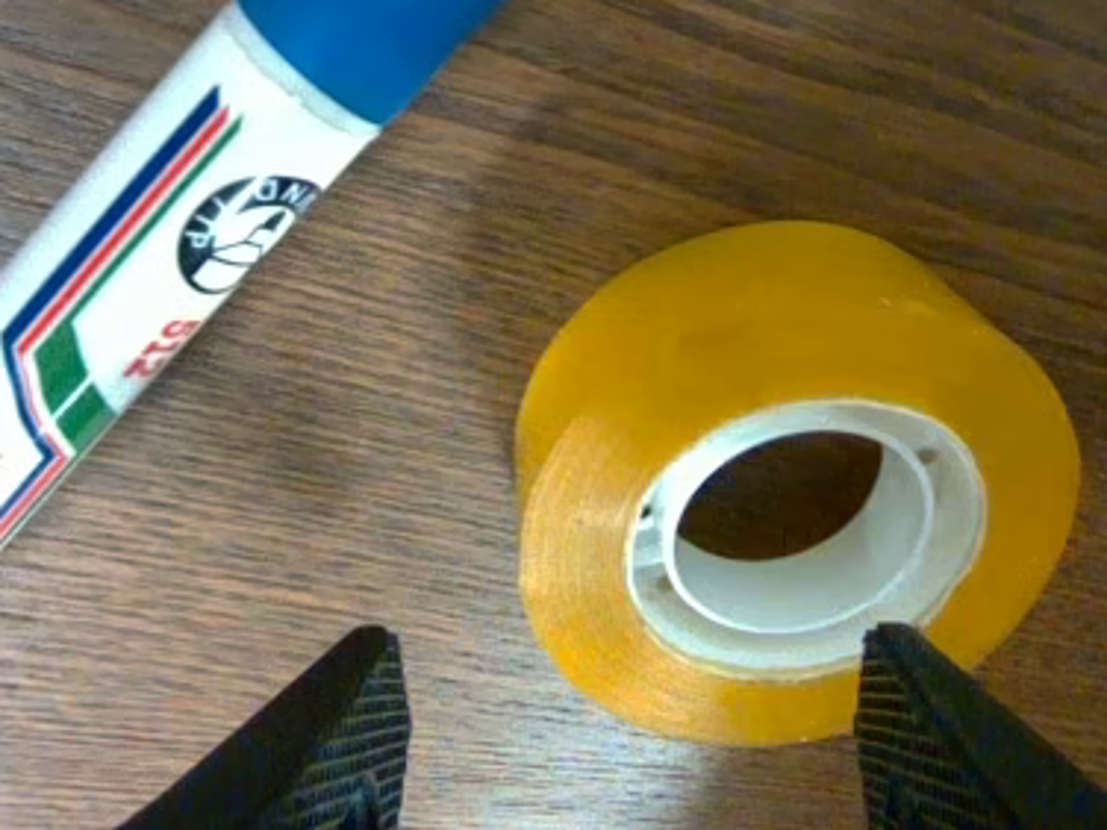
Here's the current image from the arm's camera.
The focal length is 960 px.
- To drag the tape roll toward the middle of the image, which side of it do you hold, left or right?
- left
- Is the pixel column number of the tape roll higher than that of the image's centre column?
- yes
